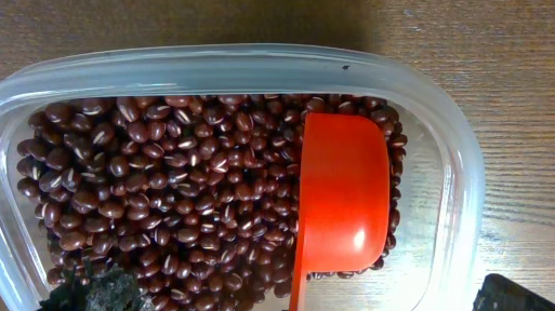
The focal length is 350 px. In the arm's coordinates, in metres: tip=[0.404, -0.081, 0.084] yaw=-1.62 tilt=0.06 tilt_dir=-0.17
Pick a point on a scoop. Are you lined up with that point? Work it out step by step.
Scoop: at (343, 181)
Going straight down, the gripper lands at: (312, 247)
Offset right in the image ~ 0.009 m
Offset up in the image ~ 0.020 m
Image right, in the arm's axes = (cos(yaw), sin(yaw)) = (cos(-1.62), sin(-1.62)) = (-0.049, -0.999)
Image up, in the arm's axes = (-sin(yaw), cos(yaw)) = (0.999, -0.049)
Move = offset right * image right + offset up * image up = 0.009 * (-0.049, -0.999) + 0.020 * (0.999, -0.049) = (0.020, -0.010) m
Target = tip + move = (0.404, -0.081) + (0.020, -0.010) = (0.424, -0.091) m
Distance to move = sqrt(0.020**2 + (-0.010)**2) = 0.022 m
Lined up (within 0.02 m)? 0.022 >= 0.02, so no
